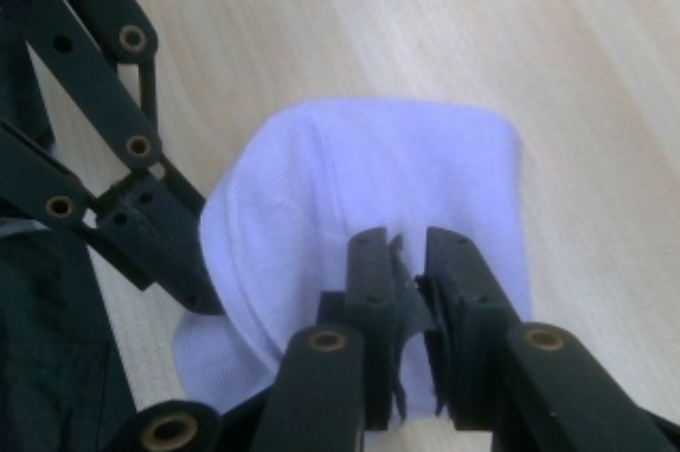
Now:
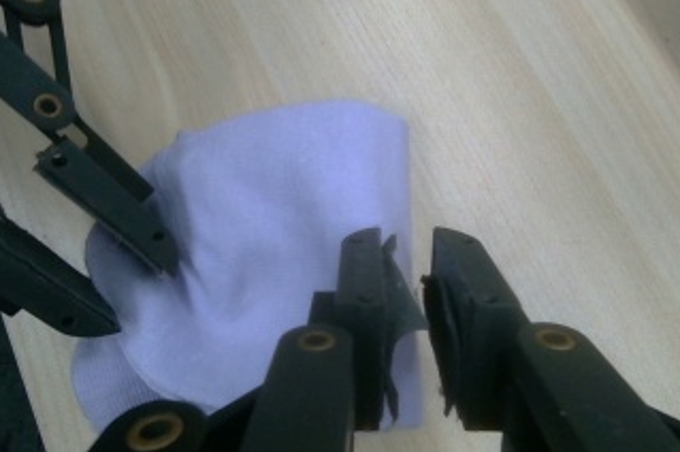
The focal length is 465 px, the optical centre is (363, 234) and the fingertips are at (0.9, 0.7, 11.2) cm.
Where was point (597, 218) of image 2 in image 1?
out of view
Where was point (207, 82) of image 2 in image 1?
[306, 78]
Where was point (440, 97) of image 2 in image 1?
[533, 105]
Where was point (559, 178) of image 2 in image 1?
[648, 189]
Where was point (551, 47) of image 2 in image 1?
[642, 63]
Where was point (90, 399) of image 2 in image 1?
[187, 369]
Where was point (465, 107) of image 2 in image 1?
[558, 117]
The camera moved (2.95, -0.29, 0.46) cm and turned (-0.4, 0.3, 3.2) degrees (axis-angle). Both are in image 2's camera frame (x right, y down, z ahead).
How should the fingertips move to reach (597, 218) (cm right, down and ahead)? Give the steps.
Same point in image 1: out of view, so can't triangulate
Estimated depth: about 14.6 cm
Right of the camera = (x - centre x) * depth / focal length = (597 - 363) * 14.6 / 465 = 7.3 cm
Down from the camera = (y - centre y) * depth / focal length = (218 - 234) * 14.6 / 465 = -0.5 cm
From the fingertips = (right, down, depth) - fingertips = (7.3, -0.5, 14.6) - (0.9, 0.7, 11.2) = (6.4, -1.2, 3.4) cm
Would closing now pinch that exact spot? no
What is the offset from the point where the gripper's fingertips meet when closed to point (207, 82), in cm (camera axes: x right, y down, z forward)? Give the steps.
Same point in image 1: (306, 78)
Lens distortion: small
With the camera's turn undone = (306, 78) rotated by (0.4, -0.3, -3.2) degrees = (295, 78)
Disparity in x = 295 - 207 = 88 px
Pixels from centre = 295 - 363 = -68 px
Depth = (focal length * move right - pixels from centre * move ahead) / disparity = (465 * 2.95 - (-68) * 0.46) / 88 = (1371.75 - (-31.28)) / 88 = 1403.03 / 88 = 15.9 cm
Right of the camera = (x - centre x) * depth / focal length = (207 - 363) * 15.9 / 465 = -5.3 cm
Down from the camera = (y - centre y) * depth / focal length = (82 - 234) * 15.9 / 465 = -5.2 cm
From the fingertips = (right, down, depth) - fingertips = (-5.3, -5.2, 15.9) - (0.9, 0.7, 11.2) = (-6.2, -5.9, 4.7) cm
Would closing now pinch that exact spot? no
